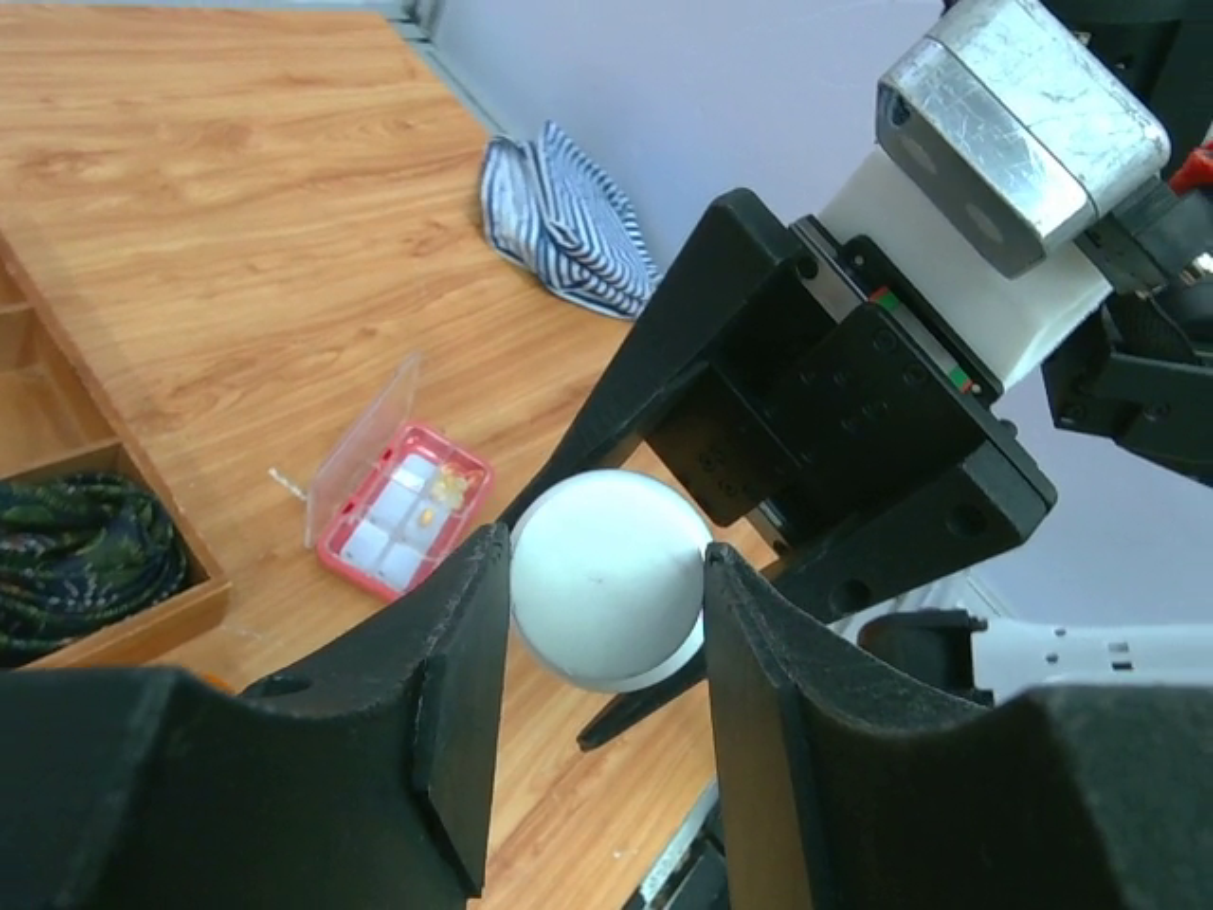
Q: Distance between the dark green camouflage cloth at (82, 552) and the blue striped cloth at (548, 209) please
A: 45.1 cm
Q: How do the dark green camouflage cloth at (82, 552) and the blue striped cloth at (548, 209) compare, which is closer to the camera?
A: the dark green camouflage cloth
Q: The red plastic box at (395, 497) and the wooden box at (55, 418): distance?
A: 17.4 cm
